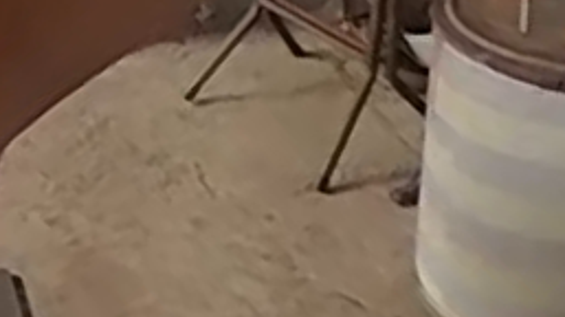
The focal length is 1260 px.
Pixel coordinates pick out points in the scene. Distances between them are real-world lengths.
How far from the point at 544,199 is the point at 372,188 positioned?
586mm

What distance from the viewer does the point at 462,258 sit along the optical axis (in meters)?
1.69

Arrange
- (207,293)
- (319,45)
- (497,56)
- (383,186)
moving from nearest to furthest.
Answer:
(497,56)
(207,293)
(383,186)
(319,45)

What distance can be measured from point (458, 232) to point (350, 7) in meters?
1.00

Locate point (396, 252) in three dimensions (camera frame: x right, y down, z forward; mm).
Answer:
(183, 149, 2029)

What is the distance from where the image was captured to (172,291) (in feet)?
6.28

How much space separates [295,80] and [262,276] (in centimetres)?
61.3

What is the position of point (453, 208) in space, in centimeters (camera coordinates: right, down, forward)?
(23.8, 6.9, 175.0)

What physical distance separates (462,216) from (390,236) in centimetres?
34.8

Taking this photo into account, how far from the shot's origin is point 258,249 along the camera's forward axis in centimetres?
200.4

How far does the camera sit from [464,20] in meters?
1.74

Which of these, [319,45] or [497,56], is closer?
[497,56]

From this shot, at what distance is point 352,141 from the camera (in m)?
2.24

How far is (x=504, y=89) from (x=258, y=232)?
564 millimetres

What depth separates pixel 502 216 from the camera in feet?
5.51

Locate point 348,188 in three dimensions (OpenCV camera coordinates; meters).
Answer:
(0.115, 0.051, 2.200)

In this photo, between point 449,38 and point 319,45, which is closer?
point 449,38

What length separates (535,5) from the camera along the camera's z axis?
1671mm

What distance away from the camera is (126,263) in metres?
1.94

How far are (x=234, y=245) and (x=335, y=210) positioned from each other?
0.738 feet

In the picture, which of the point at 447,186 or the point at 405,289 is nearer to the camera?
the point at 447,186

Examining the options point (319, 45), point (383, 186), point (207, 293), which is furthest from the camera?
point (319, 45)

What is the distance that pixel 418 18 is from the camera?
261.9cm
